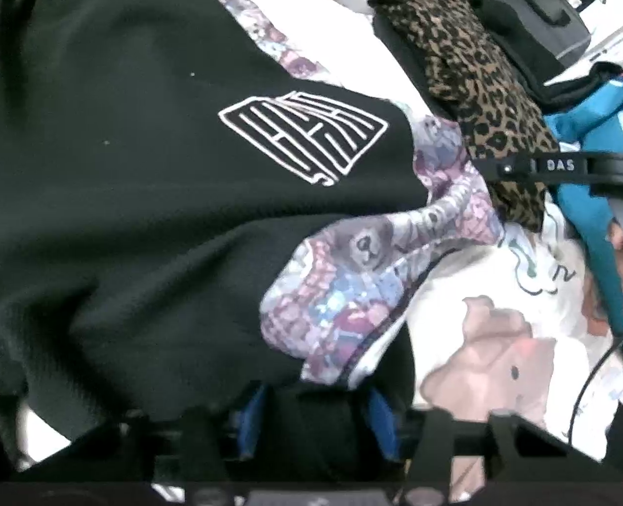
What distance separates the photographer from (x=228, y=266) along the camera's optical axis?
14.8cm

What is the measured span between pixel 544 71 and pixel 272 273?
0.544 metres

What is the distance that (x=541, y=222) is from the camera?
0.308 meters

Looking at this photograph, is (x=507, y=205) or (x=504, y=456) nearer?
(x=504, y=456)

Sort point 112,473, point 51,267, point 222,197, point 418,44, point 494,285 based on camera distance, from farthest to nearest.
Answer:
1. point 418,44
2. point 494,285
3. point 222,197
4. point 51,267
5. point 112,473

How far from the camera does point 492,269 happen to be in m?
0.258

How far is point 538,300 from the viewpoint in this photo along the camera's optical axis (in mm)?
273

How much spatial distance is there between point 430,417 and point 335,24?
1.222 feet

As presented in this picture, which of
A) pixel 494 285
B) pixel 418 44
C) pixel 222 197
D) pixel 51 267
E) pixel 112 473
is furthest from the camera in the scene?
pixel 418 44

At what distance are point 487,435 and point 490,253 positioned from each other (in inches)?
8.59

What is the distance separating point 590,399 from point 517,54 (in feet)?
1.497

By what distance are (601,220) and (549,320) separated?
0.508 feet

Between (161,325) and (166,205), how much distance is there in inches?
1.89

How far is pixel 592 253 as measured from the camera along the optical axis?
332 millimetres

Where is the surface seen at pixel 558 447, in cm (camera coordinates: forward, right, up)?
(6.3, 5.9, -4.4)

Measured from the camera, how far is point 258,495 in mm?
54

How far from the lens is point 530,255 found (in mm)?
293

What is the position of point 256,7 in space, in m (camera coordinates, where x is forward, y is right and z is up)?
(0.279, -0.050, 0.229)

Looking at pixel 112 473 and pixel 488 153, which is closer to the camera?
pixel 112 473

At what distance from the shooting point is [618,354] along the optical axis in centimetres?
31.7

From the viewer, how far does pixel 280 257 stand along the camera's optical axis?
0.489ft

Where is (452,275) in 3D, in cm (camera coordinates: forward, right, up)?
(23.7, 9.6, -1.4)
